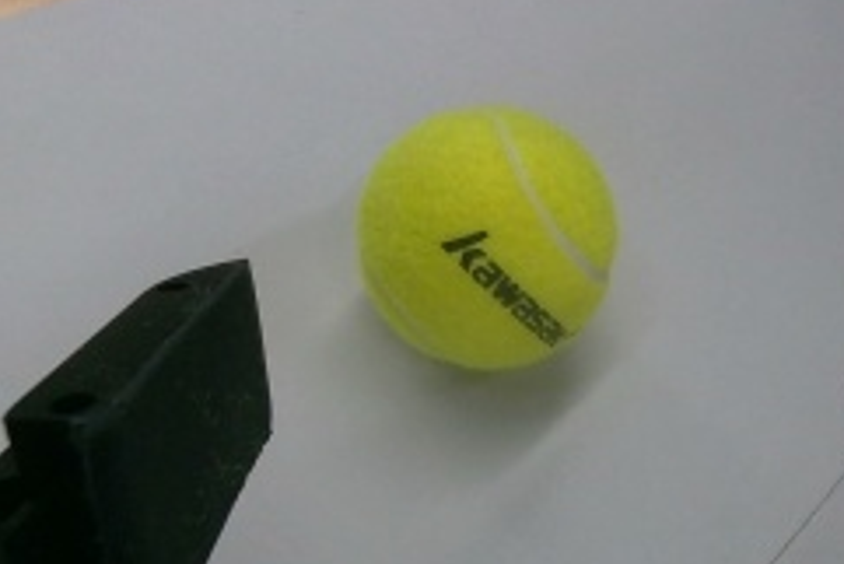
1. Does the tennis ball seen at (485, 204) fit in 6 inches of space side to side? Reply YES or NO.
YES
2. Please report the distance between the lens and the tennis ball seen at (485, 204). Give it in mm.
The tennis ball seen at (485, 204) sits about 164 millimetres away.
